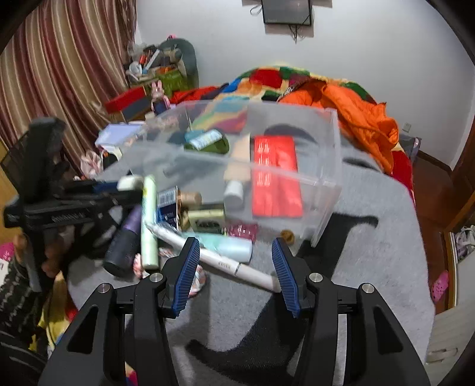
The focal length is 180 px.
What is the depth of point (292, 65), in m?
1.264
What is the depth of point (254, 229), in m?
0.173
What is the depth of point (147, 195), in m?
0.187
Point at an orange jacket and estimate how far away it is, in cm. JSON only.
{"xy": [356, 116], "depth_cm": 34.1}
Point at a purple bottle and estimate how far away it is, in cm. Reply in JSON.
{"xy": [125, 240], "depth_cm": 15.2}
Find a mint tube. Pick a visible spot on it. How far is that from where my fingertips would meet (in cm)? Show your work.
Where the fingertips would meet: pixel (234, 247), depth ≈ 12.9 cm
Mint tube: pixel (229, 245), depth ≈ 15.3 cm
Forward = object depth - fingertip depth = 15.3 - 12.9 = 2.4 cm
Right of the fingertips ≈ -0.5 cm
Down from the fingertips ≈ 0.5 cm
Distance = √(forward² + right² + down²) = √(2.4² + (-0.5)² + 0.5²) = 2.5 cm
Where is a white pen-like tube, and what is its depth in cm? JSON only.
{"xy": [226, 263], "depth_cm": 13.7}
